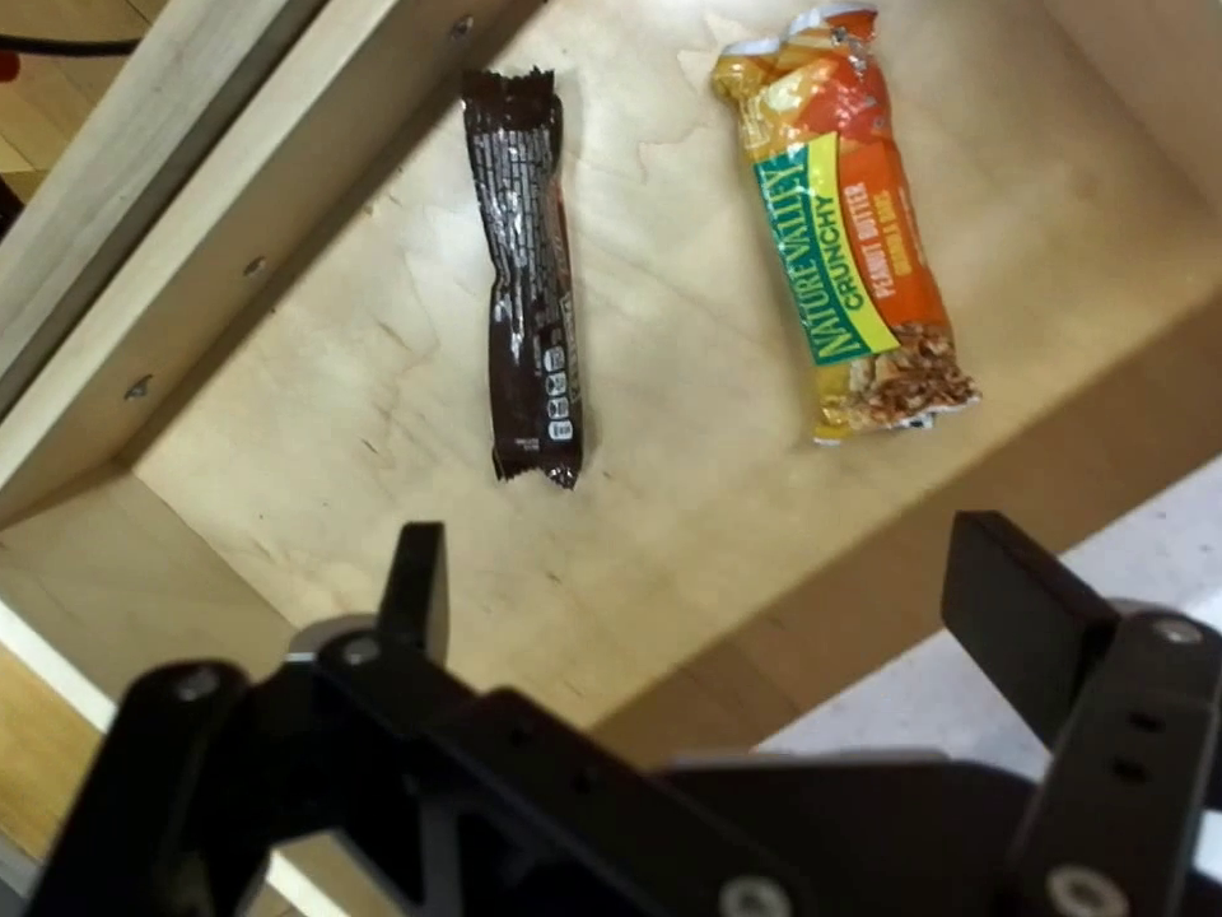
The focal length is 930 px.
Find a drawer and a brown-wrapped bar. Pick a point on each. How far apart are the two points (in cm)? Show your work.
Drawer: at (349, 395), depth ≈ 35.0 cm
Brown-wrapped bar: at (533, 280), depth ≈ 28.8 cm
Difference across the image ≈ 7.6 cm
Depth difference = 35.0 - 28.8 = 6.2 cm
Total distance = sqrt(difference across the image^2 + depth difference^2) = sqrt(7.6^2 + 6.2^2) = 9.8 cm
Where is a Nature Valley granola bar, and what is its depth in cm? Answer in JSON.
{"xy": [852, 242], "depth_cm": 27.2}
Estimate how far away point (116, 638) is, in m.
0.324
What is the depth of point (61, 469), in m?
0.328
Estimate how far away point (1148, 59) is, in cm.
23.2
